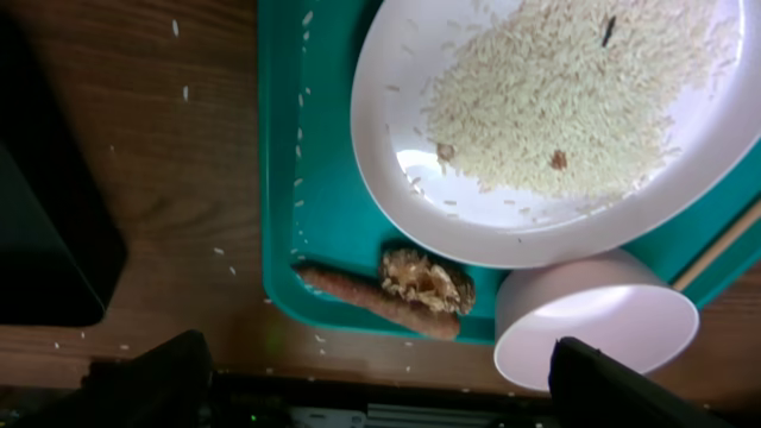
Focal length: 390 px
fingertips to the wooden stick at <709, 253> along approach axis ... 14.4 centimetres.
the wooden stick at <709, 253> offset left or right ... 21.5 centimetres to the right.
